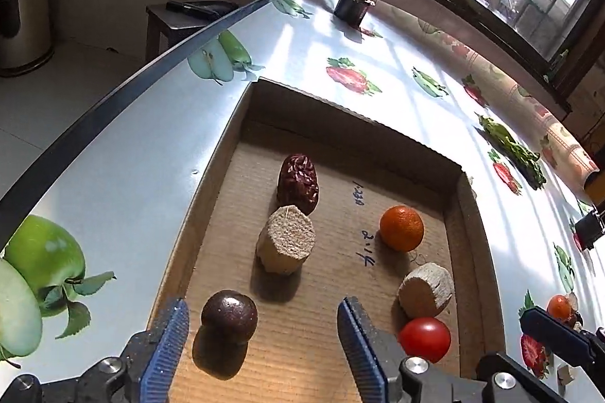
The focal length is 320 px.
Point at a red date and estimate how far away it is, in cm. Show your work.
Position in the image: (297, 187)
Endpoints: (278, 184), (317, 184)
Apparent span = 317 - 278 = 39 px
True span ≈ 2.4 cm
Distance from the camera = focal length · true span / apparent span = 320 · 2.4 / 39 = 19.7 cm
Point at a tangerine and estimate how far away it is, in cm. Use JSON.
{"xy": [400, 224], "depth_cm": 18.9}
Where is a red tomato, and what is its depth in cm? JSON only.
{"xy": [426, 338], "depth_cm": 14.6}
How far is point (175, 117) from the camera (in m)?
0.204
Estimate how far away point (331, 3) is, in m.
0.481
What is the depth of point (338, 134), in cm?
23.1
